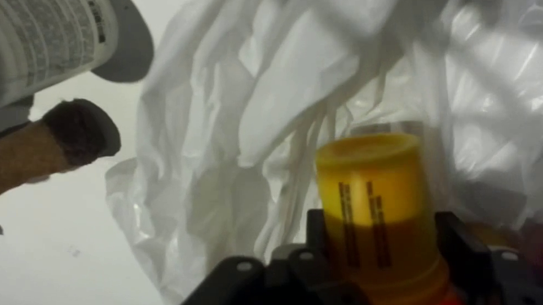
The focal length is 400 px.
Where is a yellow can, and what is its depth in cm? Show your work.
Pixel: (374, 189)
Endpoints: (328, 239), (433, 216)
Apparent size = √((433 − 328)² + (239 − 216)²) = 107 px
Actual size ≈ 3.8 cm
Distance = focal length × actual size ÷ apparent size = 400 × 3.8 ÷ 107 = 14.2 cm
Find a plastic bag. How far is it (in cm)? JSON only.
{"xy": [535, 121], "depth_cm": 15.5}
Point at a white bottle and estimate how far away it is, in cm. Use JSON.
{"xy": [36, 25], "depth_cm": 14.6}
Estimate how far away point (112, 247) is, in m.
0.278
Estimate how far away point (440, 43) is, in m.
0.149
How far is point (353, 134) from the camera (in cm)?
17.1
